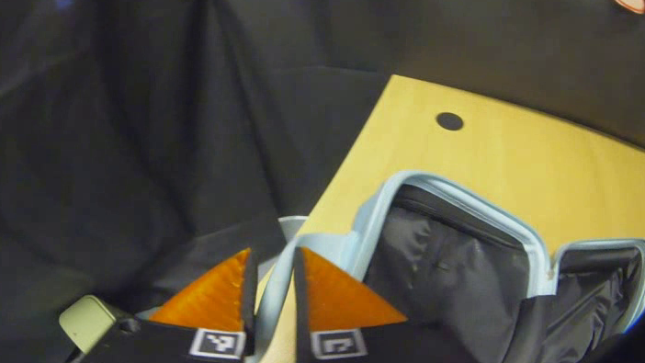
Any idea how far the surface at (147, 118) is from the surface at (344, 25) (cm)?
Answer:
44.6cm
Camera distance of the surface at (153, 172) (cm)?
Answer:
55.7cm
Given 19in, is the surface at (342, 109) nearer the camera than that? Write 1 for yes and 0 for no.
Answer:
0
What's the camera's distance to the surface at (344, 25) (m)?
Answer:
0.503m
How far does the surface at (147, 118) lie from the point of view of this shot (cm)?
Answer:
48.4cm
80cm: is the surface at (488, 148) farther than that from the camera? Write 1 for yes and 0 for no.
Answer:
0
